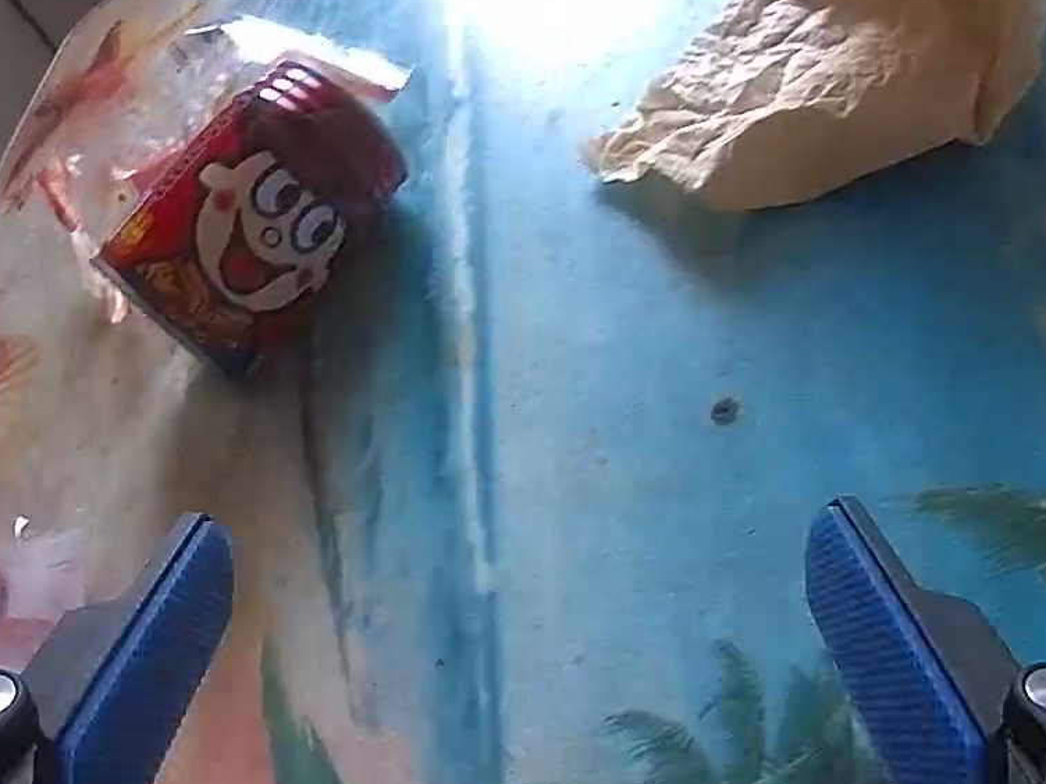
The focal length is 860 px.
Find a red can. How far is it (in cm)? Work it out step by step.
Pixel: (239, 230)
Opposite edges: (167, 327), (349, 92)
Span in the image = √((349 − 167)² + (327 − 92)²) = 297 px
Real span ≈ 9.3 cm
Distance = focal length × real span ÷ span in the image = 860 × 9.3 ÷ 297 = 26.9 cm
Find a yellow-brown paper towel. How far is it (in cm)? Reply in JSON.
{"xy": [896, 29], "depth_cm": 22.1}
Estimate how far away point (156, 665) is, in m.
0.09
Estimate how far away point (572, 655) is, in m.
0.19
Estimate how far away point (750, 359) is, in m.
0.21
